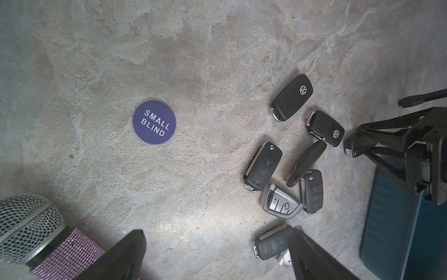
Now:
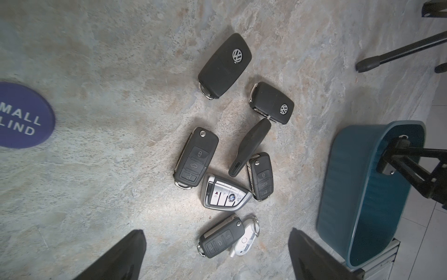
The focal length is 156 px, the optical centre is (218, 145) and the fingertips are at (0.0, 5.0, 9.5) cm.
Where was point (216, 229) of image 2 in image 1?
[270, 233]
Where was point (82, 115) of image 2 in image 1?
[191, 125]
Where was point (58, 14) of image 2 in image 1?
[192, 60]
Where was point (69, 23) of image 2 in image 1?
[196, 66]
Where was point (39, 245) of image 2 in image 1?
[145, 219]
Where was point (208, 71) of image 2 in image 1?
[281, 100]
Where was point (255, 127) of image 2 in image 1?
[312, 146]
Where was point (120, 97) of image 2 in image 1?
[216, 115]
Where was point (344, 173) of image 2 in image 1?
[392, 199]
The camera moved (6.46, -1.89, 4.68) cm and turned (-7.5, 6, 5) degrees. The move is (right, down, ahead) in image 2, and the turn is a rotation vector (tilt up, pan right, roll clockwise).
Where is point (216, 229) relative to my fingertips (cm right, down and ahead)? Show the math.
In image 1: (270, 233)
Lens distortion: small
Corrected for the turn = (270, 233) rotated by (7.5, -6, -5) degrees = (256, 202)
Parallax in x = 256 - 216 = 40 px
Pixels from centre = 256 - 218 = 38 px
Depth = (focal length · move right - pixels from centre · move ahead) / parallax = (156 · 6.46 - 38 · 4.68) / 40 = (1007.76 - 177.84) / 40 = 829.92 / 40 = 20.7 cm
Right of the camera ≈ -0.2 cm
Down from the camera ≈ 10.3 cm
From the fingertips = (right, down, depth) - fingertips = (-0.2, 10.3, 20.7) - (0.0, 5.0, 9.5) = (-0.2, 5.3, 11.2) cm
Is that point where the fingertips would close? no
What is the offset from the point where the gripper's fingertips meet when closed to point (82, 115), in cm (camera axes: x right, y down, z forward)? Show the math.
In image 1: (191, 125)
Lens distortion: small
Corrected for the turn = (191, 125) rotated by (7.5, -6, -5) degrees = (170, 106)
Parallax in x = 170 - 82 = 88 px
Pixels from centre = 170 - 218 = -48 px
Depth = (focal length · move right - pixels from centre · move ahead) / parallax = (156 · 6.46 - (-48) · 4.68) / 88 = (1007.76 - (-224.64)) / 88 = 1232.4 / 88 = 14.0 cm
Right of the camera = (x - centre x) · depth / focal length = (82 - 218) · 14.0 / 156 = -12.2 cm
Down from the camera = (y - centre y) · depth / focal length = (115 - 145) · 14.0 / 156 = -2.7 cm
From the fingertips = (right, down, depth) - fingertips = (-12.2, -2.7, 14.0) - (0.0, 5.0, 9.5) = (-12.2, -7.7, 4.5) cm
Is that point where the fingertips would close? no
